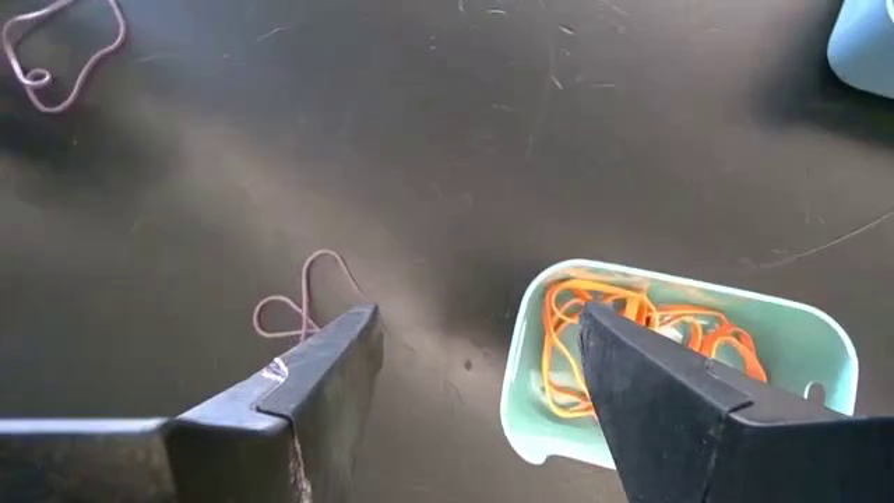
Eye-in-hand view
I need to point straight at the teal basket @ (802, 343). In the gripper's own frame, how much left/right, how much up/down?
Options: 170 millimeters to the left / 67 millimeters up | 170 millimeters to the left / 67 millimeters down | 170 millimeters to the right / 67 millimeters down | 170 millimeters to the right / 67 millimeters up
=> 170 millimeters to the right / 67 millimeters down
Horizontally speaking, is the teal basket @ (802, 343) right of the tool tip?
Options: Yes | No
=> Yes
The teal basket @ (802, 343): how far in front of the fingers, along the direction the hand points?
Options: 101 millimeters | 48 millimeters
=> 101 millimeters
